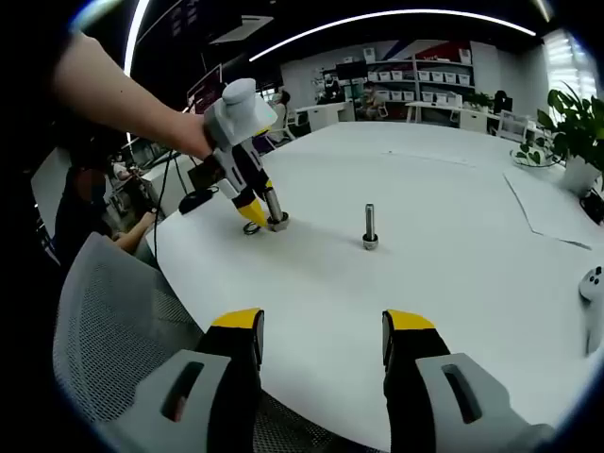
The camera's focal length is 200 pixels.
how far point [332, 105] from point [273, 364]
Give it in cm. My estimate is 393 cm.
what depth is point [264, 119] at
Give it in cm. I'd say 21 cm.
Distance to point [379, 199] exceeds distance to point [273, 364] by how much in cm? I'd say 19 cm.
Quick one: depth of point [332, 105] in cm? I'd estimate 325 cm.
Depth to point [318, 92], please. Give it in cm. 458 cm, roughly.
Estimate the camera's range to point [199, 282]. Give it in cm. The depth is 25 cm.
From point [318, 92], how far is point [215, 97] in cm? About 513 cm apart.
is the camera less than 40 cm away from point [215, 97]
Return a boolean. False
